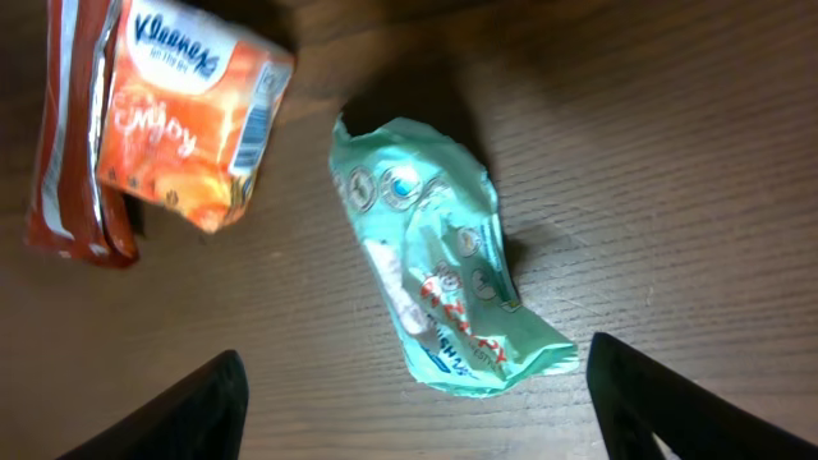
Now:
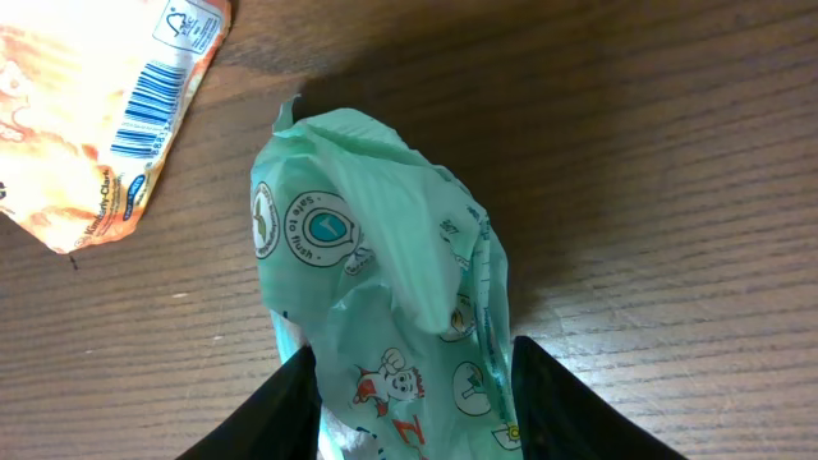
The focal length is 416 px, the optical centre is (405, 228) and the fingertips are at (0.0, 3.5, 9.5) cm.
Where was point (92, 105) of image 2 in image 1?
[224, 139]
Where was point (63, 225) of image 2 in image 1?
[211, 215]
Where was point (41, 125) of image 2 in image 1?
[192, 155]
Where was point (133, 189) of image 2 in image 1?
[245, 187]
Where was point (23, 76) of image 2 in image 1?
[180, 125]
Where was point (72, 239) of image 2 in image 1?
[216, 223]
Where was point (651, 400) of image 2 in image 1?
[601, 294]
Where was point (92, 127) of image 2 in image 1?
[224, 152]
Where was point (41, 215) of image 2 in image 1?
[198, 210]
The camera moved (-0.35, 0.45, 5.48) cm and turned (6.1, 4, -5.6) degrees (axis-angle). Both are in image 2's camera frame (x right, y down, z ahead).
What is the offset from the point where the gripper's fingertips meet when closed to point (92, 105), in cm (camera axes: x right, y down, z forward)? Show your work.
Same point in image 1: (224, 139)
Lens distortion: small
Corrected for the turn = (224, 139) rotated by (-6.1, -4, 5.6) degrees = (200, 164)
Disparity in x = 200 - 92 = 108 px
Pixels from centre = 200 - 405 = -205 px
Depth = (focal length · move right - pixels from centre · move ahead) / disparity = (416 · (-0.35) - (-205) · 5.48) / 108 = (-145.6 - (-1123.4)) / 108 = 977.8 / 108 = 9.1 cm
Right of the camera = (x - centre x) · depth / focal length = (92 - 405) · 9.1 / 416 = -6.8 cm
Down from the camera = (y - centre y) · depth / focal length = (105 - 228) · 9.1 / 416 = -2.7 cm
Offset = (right, down, depth) - fingertips = (-6.8, -2.7, 9.1) - (0.0, 3.5, 9.5) = (-6.8, -6.2, -0.4) cm
Between the fingers? no
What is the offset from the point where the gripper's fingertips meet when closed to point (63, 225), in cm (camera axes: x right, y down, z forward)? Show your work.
Same point in image 1: (211, 215)
Lens distortion: small
Corrected for the turn = (211, 215) rotated by (-6.1, -4, 5.6) degrees = (175, 239)
Disparity in x = 175 - 63 = 112 px
Pixels from centre = 175 - 405 = -230 px
Depth = (focal length · move right - pixels from centre · move ahead) / disparity = (416 · (-0.35) - (-230) · 5.48) / 112 = (-145.6 - (-1260.4)) / 112 = 1114.8 / 112 = 10.0 cm
Right of the camera ≈ -8.4 cm
Down from the camera ≈ -0.1 cm
Offset = (right, down, depth) - fingertips = (-8.4, -0.1, 10.0) - (0.0, 3.5, 9.5) = (-8.4, -3.6, 0.5) cm
Between the fingers? no
